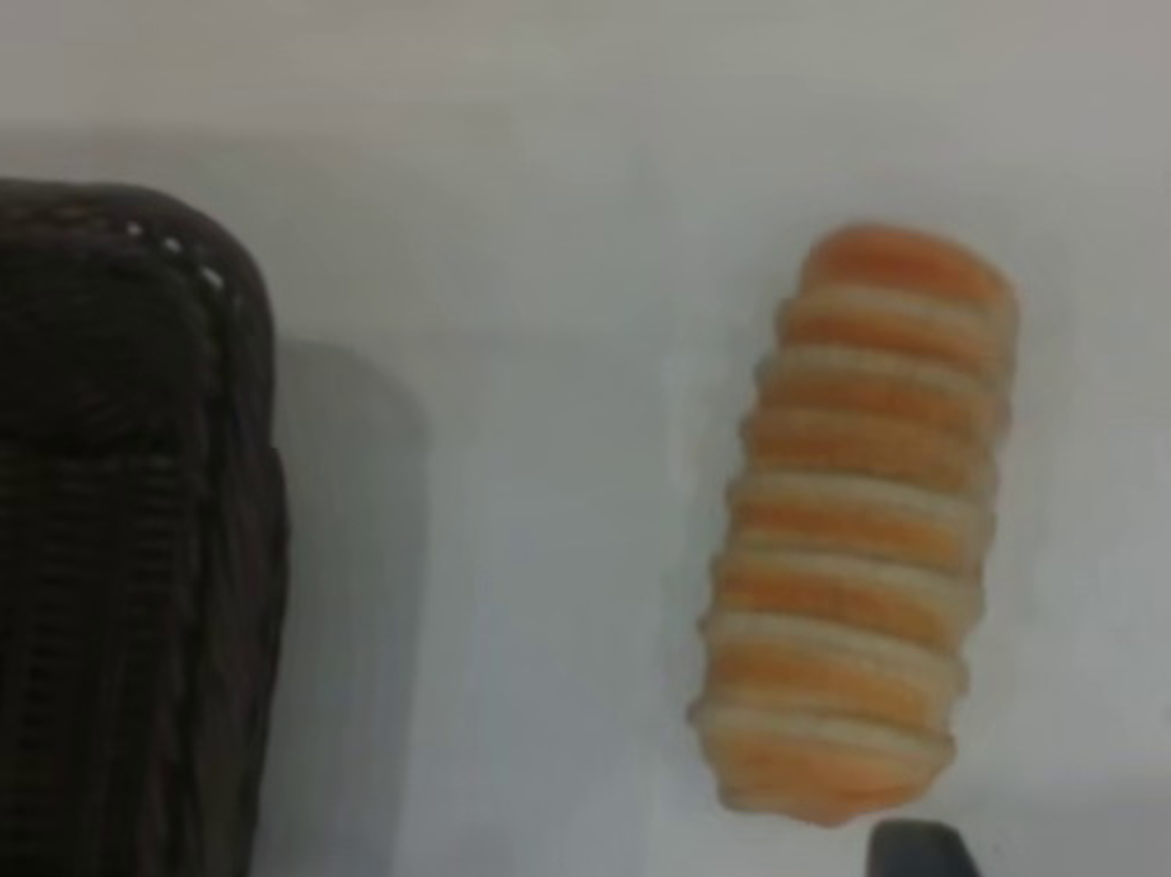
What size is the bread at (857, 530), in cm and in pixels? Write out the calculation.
Real size ≈ 14.0 cm
Endpoints: (804, 816), (914, 232)
Size in pixels = √((914 − 804)² + (816 − 232)²) = 594 px
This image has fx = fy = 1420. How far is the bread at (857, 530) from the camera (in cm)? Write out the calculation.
Depth = focal length × real size ÷ size in pixels = 1420 × 14.0 ÷ 594 = 33.5 cm
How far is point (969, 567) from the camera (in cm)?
32.3
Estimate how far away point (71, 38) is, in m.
0.426
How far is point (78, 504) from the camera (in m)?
0.375
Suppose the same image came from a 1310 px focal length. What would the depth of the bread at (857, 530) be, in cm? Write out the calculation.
Depth = focal length × real size ÷ size in pixels = 1310 × 14.0 ÷ 594 = 30.9 cm
